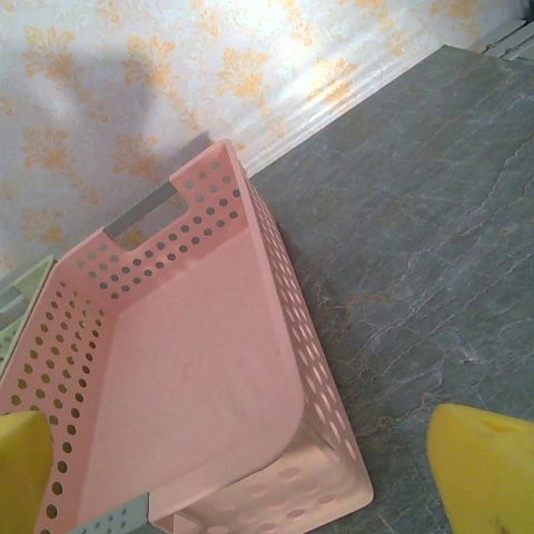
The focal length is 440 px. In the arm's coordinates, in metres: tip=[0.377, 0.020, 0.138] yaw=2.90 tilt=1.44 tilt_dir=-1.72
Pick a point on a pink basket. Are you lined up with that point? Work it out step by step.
Pink basket: pixel (170, 361)
Going straight down, the gripper lands: below the image
Error right in the image ≈ -0.142 m
Error up in the image ≈ 0.177 m
Image right, in the arm's axes = (cos(yaw), sin(yaw)) = (cos(2.90), sin(2.90)) = (-0.971, 0.239)
Image up, in the arm's axes = (-sin(yaw), cos(yaw)) = (-0.239, -0.971)
Move = error right × image right + error up × image up = -0.142 × (-0.971, 0.239) + 0.177 × (-0.239, -0.971) = (0.096, -0.206) m
Goal = tip + move = (0.377, 0.020) + (0.096, -0.206) = (0.473, -0.186) m
Length of the move = √(0.096² + (-0.206)²) = 0.227 m
Lined up (within 0.02 m)? 0.227 ≥ 0.02, so no
